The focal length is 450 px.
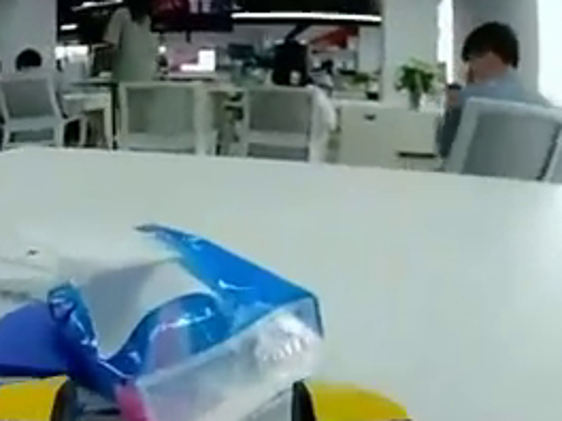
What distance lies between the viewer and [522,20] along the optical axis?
4080 millimetres

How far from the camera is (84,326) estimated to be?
22.2cm

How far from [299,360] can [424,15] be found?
565.5 centimetres

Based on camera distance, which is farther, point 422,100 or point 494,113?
point 422,100

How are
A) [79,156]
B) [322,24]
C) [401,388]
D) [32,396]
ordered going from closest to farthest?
[32,396] < [401,388] < [79,156] < [322,24]

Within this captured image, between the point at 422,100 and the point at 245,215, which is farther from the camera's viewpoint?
the point at 422,100

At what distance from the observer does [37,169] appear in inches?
31.00

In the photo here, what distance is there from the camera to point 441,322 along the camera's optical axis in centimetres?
34.3

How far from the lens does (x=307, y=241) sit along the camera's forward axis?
0.506m

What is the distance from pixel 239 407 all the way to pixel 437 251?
357mm

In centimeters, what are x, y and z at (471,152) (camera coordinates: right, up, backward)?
(57.9, 16.2, -126.5)

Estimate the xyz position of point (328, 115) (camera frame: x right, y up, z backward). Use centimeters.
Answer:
(33.9, 63.1, -302.1)

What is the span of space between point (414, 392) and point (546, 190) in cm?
75.2

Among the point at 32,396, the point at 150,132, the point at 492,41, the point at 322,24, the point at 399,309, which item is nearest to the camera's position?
the point at 32,396

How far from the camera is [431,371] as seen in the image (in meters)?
0.281

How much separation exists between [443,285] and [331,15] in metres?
5.774

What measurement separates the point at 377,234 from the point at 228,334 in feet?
1.224

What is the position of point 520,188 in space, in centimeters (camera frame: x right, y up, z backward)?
(49.7, 3.7, -83.5)

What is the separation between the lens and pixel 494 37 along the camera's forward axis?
138.5cm

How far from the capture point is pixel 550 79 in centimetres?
364.8

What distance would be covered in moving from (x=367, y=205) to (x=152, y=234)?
462 millimetres

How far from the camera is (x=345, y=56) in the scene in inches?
218.37

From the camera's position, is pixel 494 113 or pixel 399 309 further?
pixel 494 113
